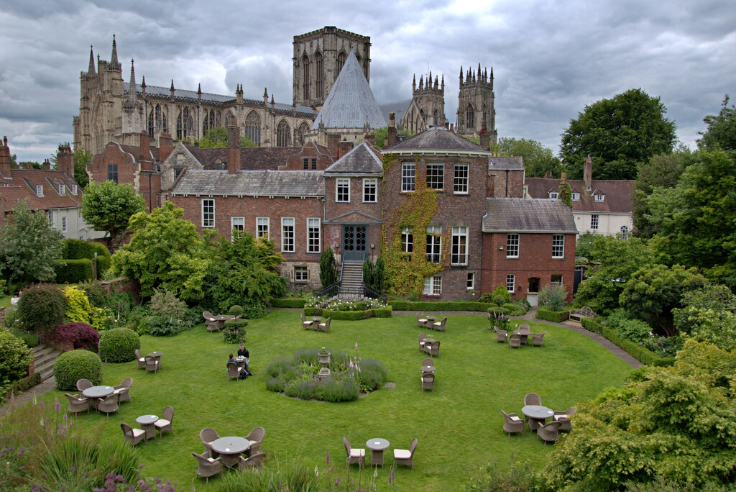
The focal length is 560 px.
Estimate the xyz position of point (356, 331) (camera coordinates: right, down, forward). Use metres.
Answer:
(-0.55, 4.23, 27.83)

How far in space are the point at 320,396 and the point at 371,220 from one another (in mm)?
18682

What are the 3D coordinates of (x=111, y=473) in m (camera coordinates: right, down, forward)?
(-4.90, 4.35, 10.80)

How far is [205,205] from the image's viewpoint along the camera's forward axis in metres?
38.9

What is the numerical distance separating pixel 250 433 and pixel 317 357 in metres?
7.50

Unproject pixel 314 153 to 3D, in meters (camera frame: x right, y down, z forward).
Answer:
(-5.24, -9.03, 55.22)

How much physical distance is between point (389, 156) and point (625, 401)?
2371 cm

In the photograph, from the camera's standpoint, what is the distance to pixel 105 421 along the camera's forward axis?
53.5 ft

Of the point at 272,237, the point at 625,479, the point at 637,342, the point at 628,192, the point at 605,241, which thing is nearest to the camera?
the point at 625,479

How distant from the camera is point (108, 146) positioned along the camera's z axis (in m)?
54.4

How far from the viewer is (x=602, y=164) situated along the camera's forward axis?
68.7 metres

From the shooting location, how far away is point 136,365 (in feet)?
72.1

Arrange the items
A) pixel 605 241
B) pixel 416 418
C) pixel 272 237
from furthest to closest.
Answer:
pixel 272 237
pixel 605 241
pixel 416 418

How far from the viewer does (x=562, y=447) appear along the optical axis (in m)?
11.0

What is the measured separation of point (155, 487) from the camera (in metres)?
11.5

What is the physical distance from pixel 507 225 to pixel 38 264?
2602 centimetres

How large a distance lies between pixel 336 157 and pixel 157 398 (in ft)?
105

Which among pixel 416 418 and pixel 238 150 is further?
pixel 238 150

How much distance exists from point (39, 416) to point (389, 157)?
25.4m

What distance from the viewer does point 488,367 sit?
72.8ft

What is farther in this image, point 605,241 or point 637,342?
point 605,241

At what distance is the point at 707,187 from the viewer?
2941 centimetres

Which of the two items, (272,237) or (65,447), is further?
(272,237)
